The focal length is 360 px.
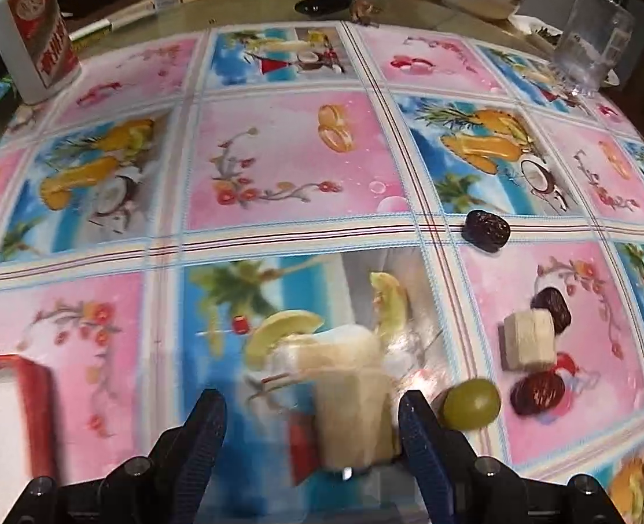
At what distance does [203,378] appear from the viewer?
147 millimetres

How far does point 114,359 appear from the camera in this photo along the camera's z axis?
0.15 metres

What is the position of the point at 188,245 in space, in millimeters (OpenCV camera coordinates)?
(-71, -10, 181)

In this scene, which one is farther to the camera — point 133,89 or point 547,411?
point 133,89

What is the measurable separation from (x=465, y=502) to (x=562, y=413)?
0.13 m

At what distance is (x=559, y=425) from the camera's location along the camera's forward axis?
14.3cm

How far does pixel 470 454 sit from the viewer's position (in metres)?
0.08

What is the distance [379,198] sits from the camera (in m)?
0.20

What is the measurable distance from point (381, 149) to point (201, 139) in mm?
120

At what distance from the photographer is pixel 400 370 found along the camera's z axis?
0.508 feet

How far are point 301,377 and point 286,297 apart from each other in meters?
0.04

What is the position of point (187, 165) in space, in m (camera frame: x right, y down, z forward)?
(-0.084, -0.063, 0.210)

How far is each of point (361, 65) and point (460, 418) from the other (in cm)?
28.7

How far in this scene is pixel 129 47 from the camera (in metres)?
0.31

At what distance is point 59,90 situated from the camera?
10.51 inches

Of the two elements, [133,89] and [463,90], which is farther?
[463,90]

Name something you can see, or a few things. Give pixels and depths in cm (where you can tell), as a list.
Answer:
- green grape [471,402]: 13.1 cm
- clear plastic cup [592,42]
- pale peeled banana chunk [352,404]: 12.3 cm

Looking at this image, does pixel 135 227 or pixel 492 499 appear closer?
pixel 492 499
